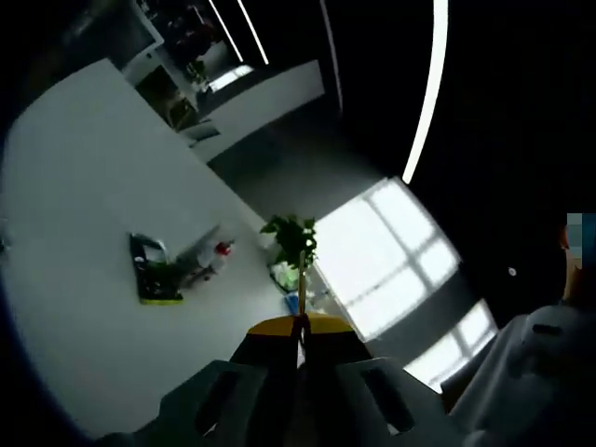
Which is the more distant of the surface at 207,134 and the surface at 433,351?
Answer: That's the surface at 433,351.
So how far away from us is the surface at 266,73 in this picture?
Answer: Approximately 7.4 ft.
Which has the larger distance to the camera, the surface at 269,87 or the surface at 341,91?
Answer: The surface at 341,91 is more distant.
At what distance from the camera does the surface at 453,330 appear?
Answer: Roughly 6.0 ft from the viewpoint.
